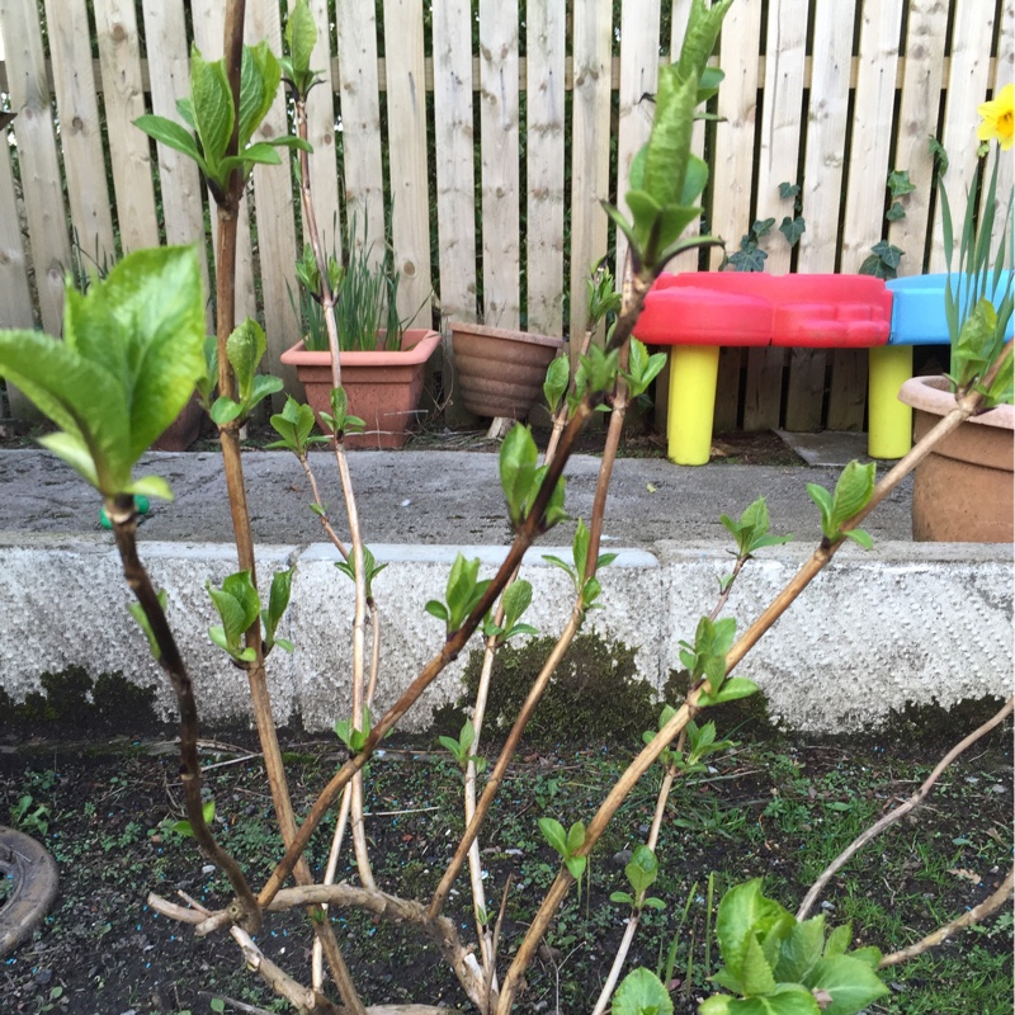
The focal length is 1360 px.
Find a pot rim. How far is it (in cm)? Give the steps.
Location: (372, 355)
Edges: (282, 360), (439, 343)
Size in pixels = sqrt((439 - 282)^2 + (360 - 343)^2) = 158 px
Physical size ≈ 29.4 cm
Distance = focal length * physical size / size in pixels = 1360 * 29.4 / 158 = 253.1 cm
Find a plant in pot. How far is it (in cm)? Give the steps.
Location: (360, 344)
Edges: (333, 255), (391, 445)
Size in pixels = sqrt((391 - 333)^2 + (445 - 255)^2) = 199 px
Physical size ≈ 37.9 cm
Distance = focal length * physical size / size in pixels = 1360 * 37.9 / 199 = 259.0 cm
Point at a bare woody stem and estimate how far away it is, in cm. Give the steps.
Location: (437, 661)
Edges: (261, 905), (593, 410)
Size in pixels = sqrt((593 - 261)^2 + (905 - 410)^2) = 596 px
Physical size ≈ 50.5 cm
Distance = focal length * physical size / size in pixels = 1360 * 50.5 / 596 = 115.2 cm
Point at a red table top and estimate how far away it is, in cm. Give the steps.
Location: (766, 310)
Edges: (645, 310), (891, 312)
Size in pixels = sqrt((891 - 645)^2 + (312 - 310)^2) = 246 px
Physical size ≈ 42.6 cm
Distance = focal length * physical size / size in pixels = 1360 * 42.6 / 246 = 235.5 cm
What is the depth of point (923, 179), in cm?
262.5
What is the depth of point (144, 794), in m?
1.648
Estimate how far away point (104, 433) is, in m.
1.020
